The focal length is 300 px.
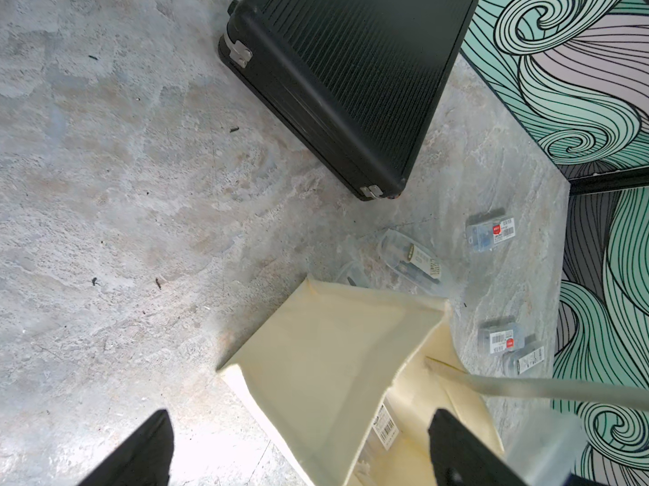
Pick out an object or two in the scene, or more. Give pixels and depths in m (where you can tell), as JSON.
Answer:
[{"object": "bag", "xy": [332, 356], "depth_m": 0.205}, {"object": "black hard briefcase", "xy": [345, 68], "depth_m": 0.275}, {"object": "barcode label", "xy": [383, 423]}]

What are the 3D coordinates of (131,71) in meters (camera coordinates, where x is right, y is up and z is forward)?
(-0.152, 0.126, 0.226)

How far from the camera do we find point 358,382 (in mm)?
179

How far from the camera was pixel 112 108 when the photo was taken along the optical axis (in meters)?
0.22

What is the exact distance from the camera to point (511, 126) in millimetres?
617

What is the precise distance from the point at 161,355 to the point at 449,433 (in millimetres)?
224

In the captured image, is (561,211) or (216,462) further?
(561,211)

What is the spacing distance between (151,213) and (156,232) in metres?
0.01

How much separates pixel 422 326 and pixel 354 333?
0.151ft

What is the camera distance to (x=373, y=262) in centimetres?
37.7

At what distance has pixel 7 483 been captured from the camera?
0.17 meters

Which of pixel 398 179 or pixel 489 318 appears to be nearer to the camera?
pixel 398 179

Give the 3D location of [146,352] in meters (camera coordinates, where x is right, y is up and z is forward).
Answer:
(-0.141, -0.081, 0.224)

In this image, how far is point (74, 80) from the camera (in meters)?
0.20

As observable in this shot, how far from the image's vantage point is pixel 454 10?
0.38 m

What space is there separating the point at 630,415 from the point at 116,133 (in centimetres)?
98.5

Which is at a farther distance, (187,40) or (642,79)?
(642,79)

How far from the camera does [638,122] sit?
2.074ft
